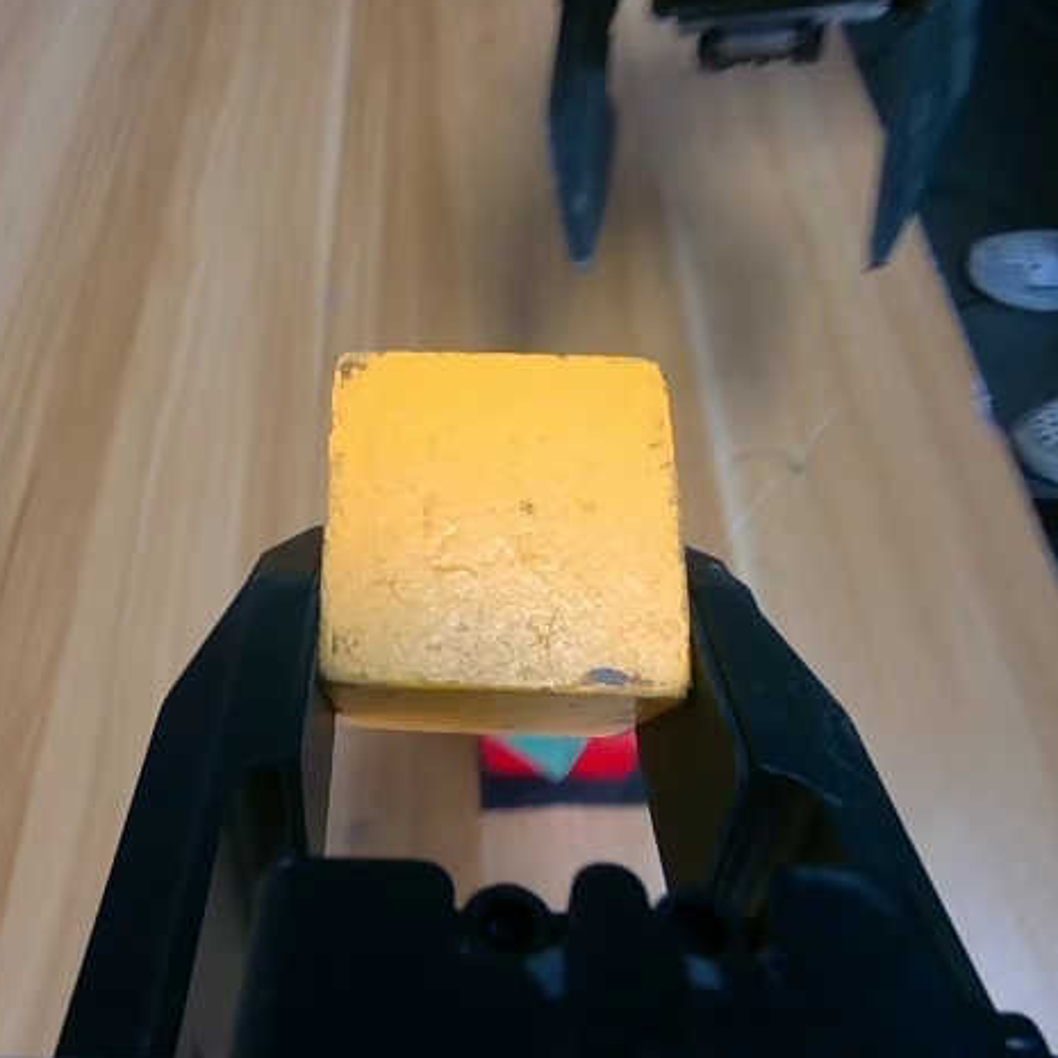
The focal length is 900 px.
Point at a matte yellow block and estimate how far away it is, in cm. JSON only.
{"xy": [501, 535], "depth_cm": 9.7}
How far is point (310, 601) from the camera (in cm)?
9.9
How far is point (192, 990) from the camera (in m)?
0.06
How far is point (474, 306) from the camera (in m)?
0.36
